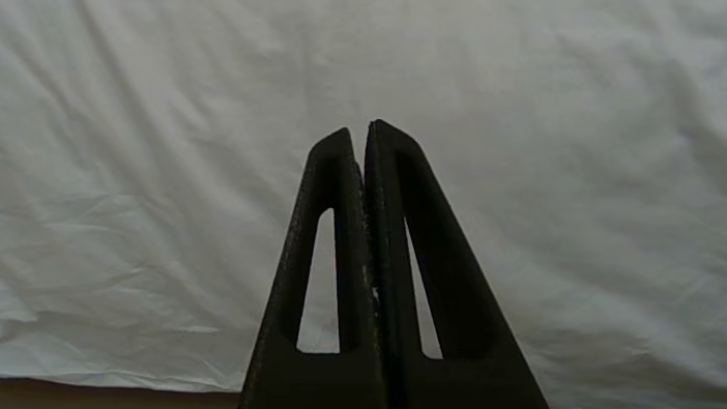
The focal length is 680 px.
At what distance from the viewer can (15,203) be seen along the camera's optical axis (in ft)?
1.66

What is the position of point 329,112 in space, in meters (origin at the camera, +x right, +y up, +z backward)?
(-0.024, 0.066, -0.478)

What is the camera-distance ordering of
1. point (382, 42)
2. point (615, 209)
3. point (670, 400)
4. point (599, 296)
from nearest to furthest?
point (382, 42) → point (615, 209) → point (599, 296) → point (670, 400)

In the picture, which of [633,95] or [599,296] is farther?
[599,296]

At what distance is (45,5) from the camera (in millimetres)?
459

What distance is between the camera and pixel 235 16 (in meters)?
0.46

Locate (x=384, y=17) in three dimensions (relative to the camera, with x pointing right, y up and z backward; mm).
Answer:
(14, 128, -460)

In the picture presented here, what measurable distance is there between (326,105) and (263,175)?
70 millimetres

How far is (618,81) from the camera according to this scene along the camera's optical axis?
1.511 feet

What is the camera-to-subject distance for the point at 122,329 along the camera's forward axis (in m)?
0.57

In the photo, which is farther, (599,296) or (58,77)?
(599,296)

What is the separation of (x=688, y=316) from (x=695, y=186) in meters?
0.11

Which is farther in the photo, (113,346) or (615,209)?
(113,346)

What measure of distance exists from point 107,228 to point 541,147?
1.066 feet

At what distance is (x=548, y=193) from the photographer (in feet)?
1.61

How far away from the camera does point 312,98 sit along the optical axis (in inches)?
18.71

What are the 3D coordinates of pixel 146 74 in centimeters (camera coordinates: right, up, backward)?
(-15.3, 9.3, -46.6)

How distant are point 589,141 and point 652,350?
181 millimetres

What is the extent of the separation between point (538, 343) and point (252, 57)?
12.22 inches

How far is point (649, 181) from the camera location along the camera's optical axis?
0.48 metres

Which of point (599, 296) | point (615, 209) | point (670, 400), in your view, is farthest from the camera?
point (670, 400)

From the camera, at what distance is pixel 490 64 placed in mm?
461

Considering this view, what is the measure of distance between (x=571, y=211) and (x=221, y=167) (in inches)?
9.92
